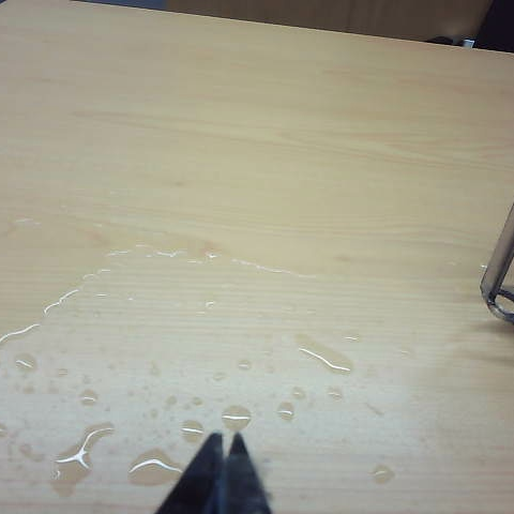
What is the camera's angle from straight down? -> 52°
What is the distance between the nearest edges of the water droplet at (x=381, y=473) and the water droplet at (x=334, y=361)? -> 2 inches
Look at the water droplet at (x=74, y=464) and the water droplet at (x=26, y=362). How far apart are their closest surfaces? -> 2 inches
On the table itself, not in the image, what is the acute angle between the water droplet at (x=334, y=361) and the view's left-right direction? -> 40°
